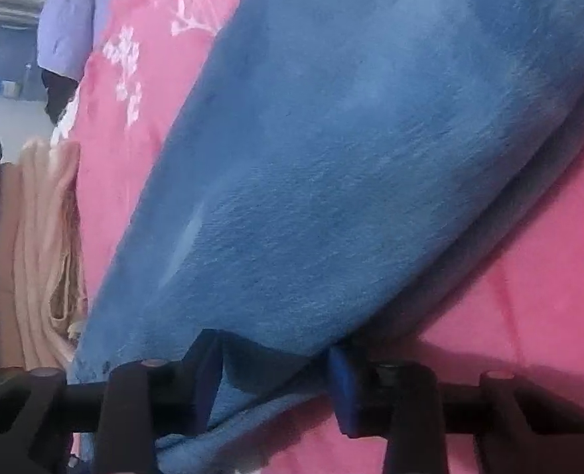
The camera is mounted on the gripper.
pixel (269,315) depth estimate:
5.8 in
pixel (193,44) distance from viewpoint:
13.1 in
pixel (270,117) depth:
6.8 in
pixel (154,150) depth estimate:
15.3 in
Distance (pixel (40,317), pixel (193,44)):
15.1 in
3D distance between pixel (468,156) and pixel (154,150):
12.6 in
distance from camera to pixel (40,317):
20.9 in
